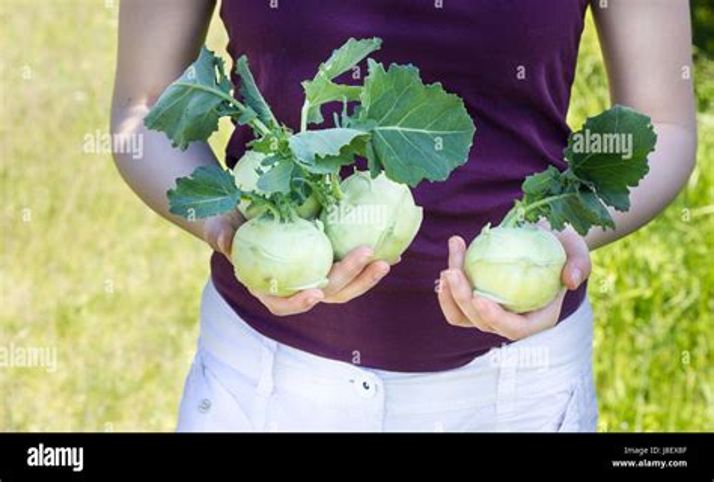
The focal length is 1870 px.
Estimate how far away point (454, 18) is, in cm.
150.7
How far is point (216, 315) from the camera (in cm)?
160.2
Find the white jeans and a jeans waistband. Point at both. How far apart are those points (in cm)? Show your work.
White jeans: pixel (383, 396), depth ≈ 154.8 cm
Jeans waistband: pixel (401, 389), depth ≈ 156.1 cm
Offset across the image ≈ 1.6 cm
Depth offset = 156.1 - 154.8 = 1.3 cm
Straight-line distance = √(offset across the image² + depth offset²) = √(1.6² + 1.3²) = 2.1 cm
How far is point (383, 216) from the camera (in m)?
1.419
